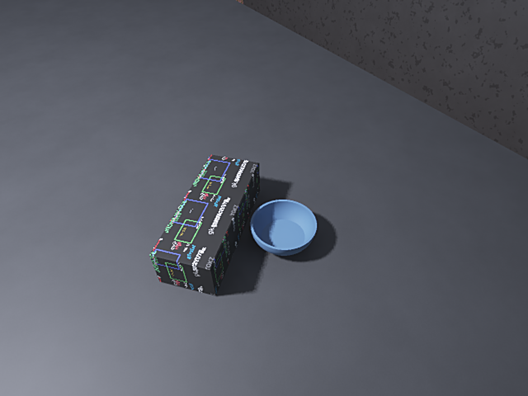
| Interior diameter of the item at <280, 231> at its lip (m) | 0.05 metres |
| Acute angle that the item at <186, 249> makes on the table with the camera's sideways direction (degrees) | 74° |
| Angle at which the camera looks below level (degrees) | 45° |
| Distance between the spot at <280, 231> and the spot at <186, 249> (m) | 0.08 metres |
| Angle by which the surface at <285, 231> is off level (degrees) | 0° |
